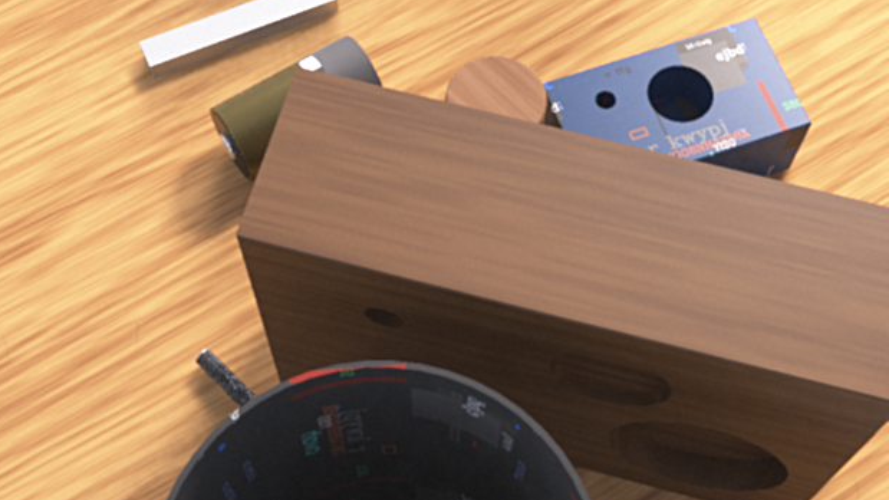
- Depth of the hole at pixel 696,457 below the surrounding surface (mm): 9
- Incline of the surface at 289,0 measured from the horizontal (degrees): 0
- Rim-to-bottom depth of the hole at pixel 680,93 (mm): 17
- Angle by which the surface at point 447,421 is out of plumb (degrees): 1
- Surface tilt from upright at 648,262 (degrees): 90
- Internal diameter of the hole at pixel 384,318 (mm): 10
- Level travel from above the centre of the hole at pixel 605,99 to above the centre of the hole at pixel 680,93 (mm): 23
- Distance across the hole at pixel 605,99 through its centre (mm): 7
